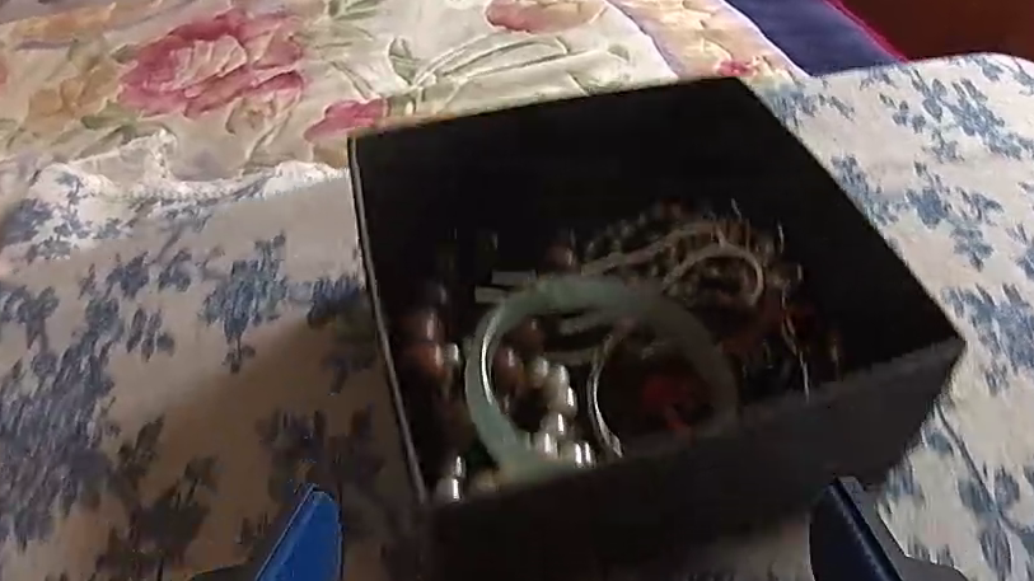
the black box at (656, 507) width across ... 13 centimeters
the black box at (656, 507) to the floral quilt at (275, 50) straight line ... 99 centimeters
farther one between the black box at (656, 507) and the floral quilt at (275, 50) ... the floral quilt
